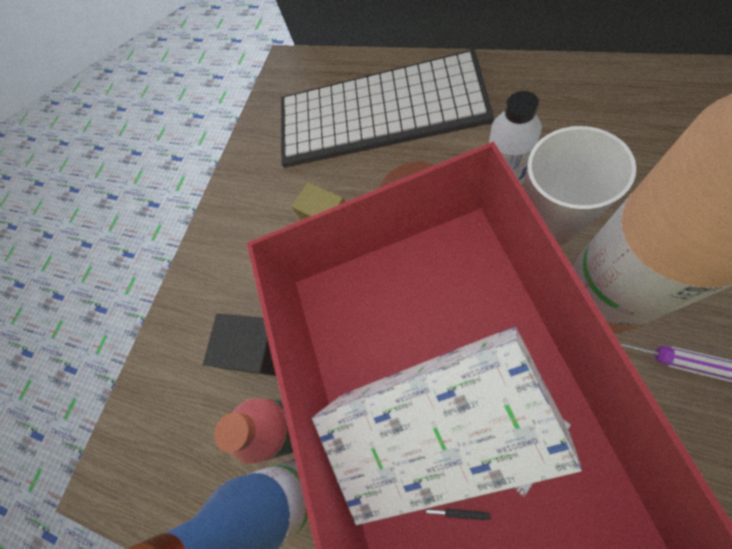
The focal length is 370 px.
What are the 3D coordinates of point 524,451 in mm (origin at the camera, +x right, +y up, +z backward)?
(114, -128, -264)

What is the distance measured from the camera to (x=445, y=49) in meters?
0.560

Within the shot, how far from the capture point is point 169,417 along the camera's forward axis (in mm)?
446

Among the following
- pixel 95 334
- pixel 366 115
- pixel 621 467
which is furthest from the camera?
pixel 95 334

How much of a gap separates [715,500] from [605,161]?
280mm

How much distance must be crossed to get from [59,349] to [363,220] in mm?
1706

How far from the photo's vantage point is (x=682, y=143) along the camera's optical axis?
0.199 meters

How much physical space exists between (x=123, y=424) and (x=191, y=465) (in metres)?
0.113

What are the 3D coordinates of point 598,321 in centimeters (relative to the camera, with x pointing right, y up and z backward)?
(17.6, -3.6, -27.7)

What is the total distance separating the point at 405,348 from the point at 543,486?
0.182 meters

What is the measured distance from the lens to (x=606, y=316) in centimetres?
34.0

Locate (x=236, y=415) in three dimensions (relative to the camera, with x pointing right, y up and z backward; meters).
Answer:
(-0.108, -0.118, -0.306)

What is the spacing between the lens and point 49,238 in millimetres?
1722

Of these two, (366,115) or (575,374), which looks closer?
(575,374)

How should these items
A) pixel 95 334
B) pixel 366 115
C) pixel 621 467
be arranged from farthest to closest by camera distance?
pixel 95 334, pixel 366 115, pixel 621 467

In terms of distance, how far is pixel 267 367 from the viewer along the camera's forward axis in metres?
0.405

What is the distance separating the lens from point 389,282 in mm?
446

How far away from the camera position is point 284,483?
29.3 cm

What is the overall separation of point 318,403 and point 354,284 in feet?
0.485

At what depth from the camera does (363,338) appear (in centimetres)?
42.8

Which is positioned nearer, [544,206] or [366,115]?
[544,206]

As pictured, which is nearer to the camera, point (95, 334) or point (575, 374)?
point (575, 374)

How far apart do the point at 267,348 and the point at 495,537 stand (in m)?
0.287
